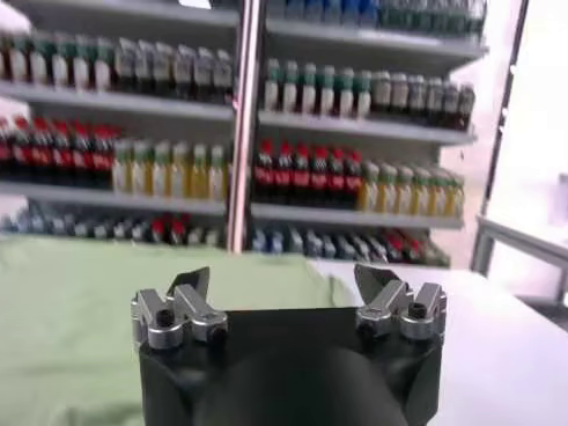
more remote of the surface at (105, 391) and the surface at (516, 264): The surface at (516, 264).
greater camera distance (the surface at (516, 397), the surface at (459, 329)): The surface at (459, 329).
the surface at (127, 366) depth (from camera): 275 mm.
